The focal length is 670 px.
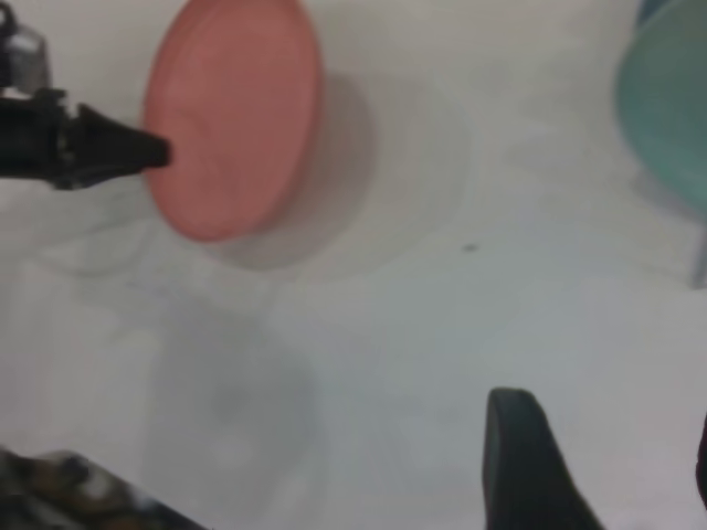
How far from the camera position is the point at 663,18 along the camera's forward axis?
29.8 centimetres

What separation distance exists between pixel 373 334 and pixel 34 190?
408 mm

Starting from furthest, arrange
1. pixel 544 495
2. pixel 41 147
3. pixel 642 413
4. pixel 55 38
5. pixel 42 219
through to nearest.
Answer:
pixel 55 38
pixel 42 219
pixel 41 147
pixel 642 413
pixel 544 495

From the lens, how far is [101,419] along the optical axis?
1.734 feet

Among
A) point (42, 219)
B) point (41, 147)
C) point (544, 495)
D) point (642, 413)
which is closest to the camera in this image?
point (544, 495)

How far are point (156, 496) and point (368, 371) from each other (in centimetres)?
17.8

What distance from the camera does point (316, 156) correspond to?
54.9 cm

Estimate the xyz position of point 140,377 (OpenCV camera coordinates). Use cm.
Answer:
(-16.2, 8.4, 53.0)

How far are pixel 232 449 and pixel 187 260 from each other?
0.552ft

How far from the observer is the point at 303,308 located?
0.50 metres

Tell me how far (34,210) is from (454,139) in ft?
1.37

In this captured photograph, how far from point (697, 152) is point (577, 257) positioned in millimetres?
94

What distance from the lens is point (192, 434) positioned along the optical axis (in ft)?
1.61

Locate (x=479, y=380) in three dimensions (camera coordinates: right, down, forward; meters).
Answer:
(0.083, 0.069, 0.424)

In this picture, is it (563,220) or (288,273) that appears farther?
(288,273)

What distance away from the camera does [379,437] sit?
1.427 ft

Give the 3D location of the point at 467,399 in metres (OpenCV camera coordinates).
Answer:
(0.075, 0.081, 0.422)

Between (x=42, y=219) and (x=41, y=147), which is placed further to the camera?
(x=42, y=219)

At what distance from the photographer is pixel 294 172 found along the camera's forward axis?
0.46 metres

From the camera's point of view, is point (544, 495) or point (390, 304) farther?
point (390, 304)

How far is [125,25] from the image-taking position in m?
0.72

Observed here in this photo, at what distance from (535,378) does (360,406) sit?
11.5 cm

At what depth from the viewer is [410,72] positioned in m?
0.55
